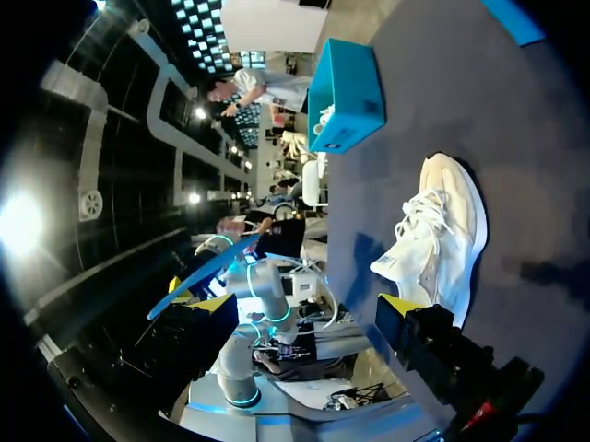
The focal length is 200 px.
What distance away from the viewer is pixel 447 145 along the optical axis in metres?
0.243

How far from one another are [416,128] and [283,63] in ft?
23.856

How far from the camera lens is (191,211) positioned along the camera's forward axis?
5722 mm

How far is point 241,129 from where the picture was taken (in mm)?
7041

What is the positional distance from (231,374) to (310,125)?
3.069ft

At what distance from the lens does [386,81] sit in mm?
371

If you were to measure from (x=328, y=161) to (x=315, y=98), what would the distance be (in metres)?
0.337

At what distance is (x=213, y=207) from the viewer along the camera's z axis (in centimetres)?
665.8

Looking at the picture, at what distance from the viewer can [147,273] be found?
3.700 metres

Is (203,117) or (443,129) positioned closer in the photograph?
(443,129)

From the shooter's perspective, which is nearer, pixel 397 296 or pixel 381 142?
pixel 397 296

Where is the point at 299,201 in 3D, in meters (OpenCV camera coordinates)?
(-0.168, -0.480, 3.658)

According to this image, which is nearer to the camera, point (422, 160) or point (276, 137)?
point (422, 160)

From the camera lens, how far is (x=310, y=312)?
12.149 feet

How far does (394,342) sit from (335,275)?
891mm

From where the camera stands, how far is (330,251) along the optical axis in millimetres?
1015

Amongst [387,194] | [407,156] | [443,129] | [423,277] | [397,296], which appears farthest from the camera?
[387,194]

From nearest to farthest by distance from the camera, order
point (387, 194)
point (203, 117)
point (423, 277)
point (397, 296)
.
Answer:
point (423, 277) < point (397, 296) < point (387, 194) < point (203, 117)

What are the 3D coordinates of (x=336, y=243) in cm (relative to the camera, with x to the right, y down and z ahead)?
(13.3, 8.1, 91.0)

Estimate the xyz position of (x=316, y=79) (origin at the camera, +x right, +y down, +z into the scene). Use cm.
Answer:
(3.4, -58.2, 60.7)

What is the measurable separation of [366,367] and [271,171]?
22.155 ft

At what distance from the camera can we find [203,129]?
5.736 metres

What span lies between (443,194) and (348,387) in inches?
132.39
